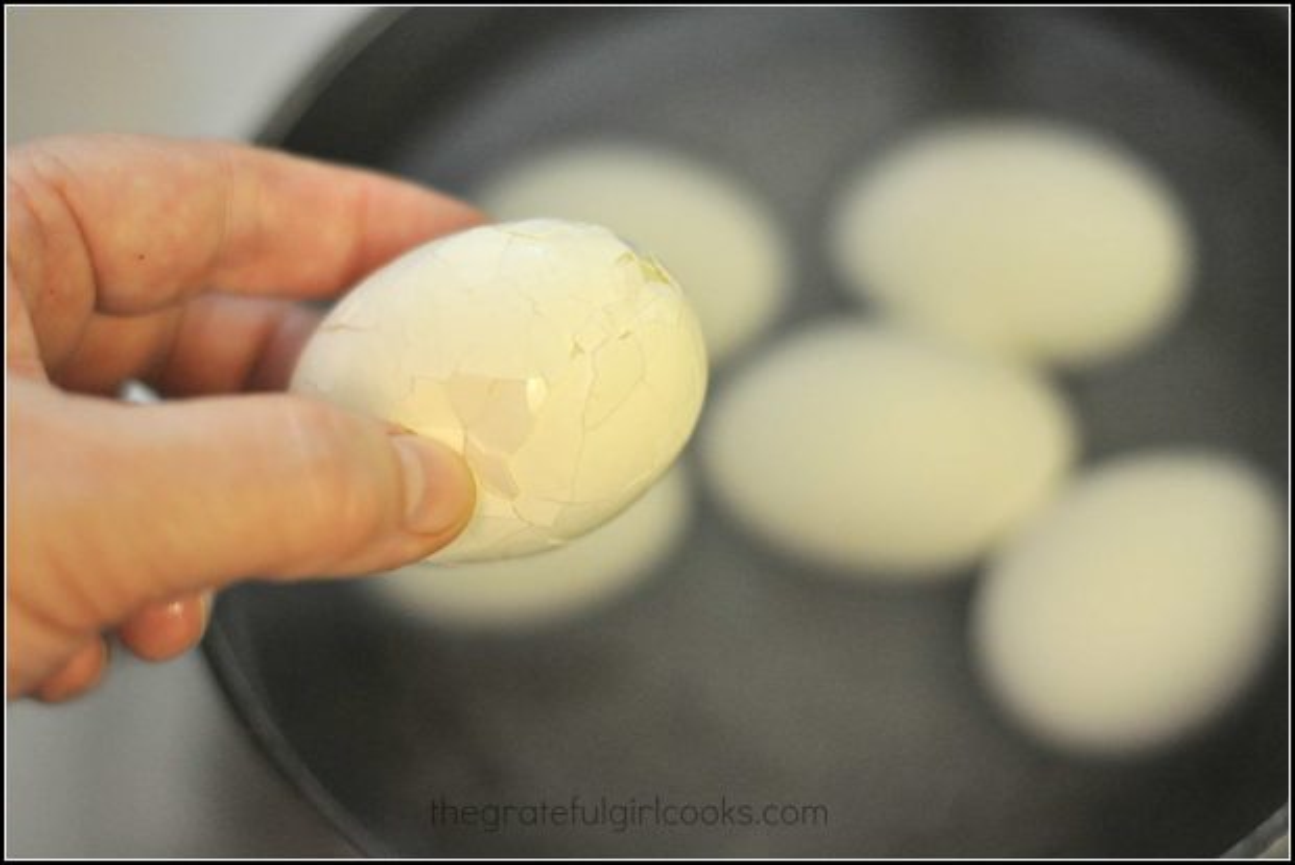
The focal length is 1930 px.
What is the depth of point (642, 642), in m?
0.324
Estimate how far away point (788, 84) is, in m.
0.362
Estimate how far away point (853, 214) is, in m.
0.345
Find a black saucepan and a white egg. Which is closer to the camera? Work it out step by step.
Black saucepan: at (734, 602), depth ≈ 32.5 cm
White egg: at (523, 370), depth ≈ 25.0 cm
Comparison: 25.0 < 32.5
Answer: white egg
